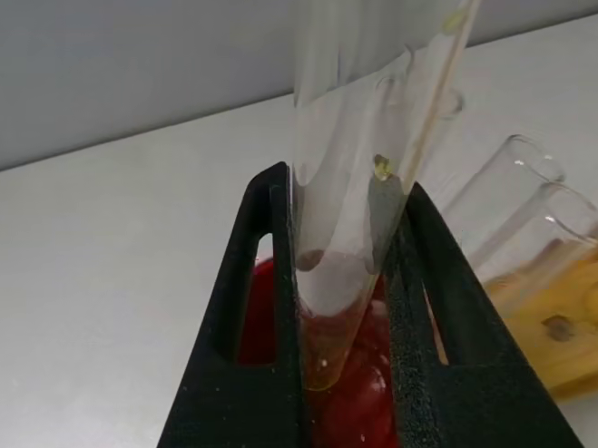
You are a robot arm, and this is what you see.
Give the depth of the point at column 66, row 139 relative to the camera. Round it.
35 cm
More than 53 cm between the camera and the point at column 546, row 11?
No
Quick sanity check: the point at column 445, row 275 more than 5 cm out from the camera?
Yes
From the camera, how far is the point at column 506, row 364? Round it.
8 cm
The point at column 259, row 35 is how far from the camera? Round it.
32 cm
